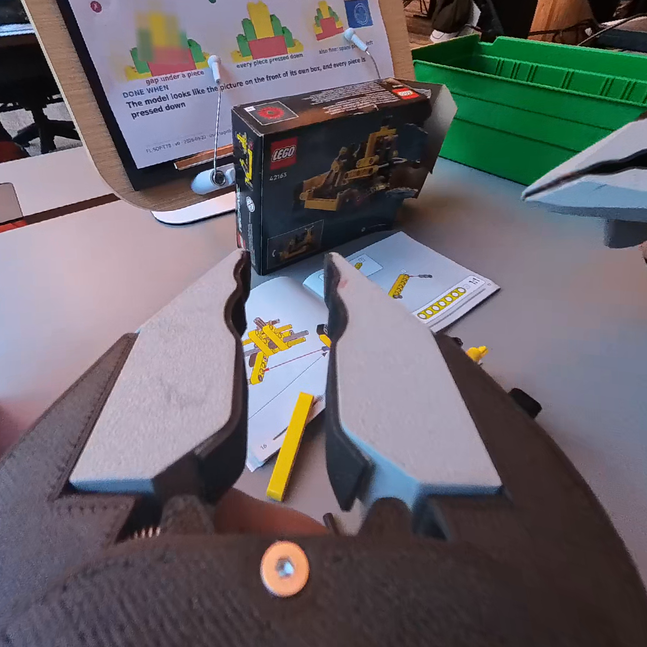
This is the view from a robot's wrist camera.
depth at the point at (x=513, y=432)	7.7 centimetres
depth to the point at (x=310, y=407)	22.1 centimetres
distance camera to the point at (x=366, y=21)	36.4 centimetres
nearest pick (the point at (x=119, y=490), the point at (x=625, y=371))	the point at (x=119, y=490)
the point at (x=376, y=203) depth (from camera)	34.4 centimetres
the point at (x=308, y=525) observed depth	19.6 centimetres
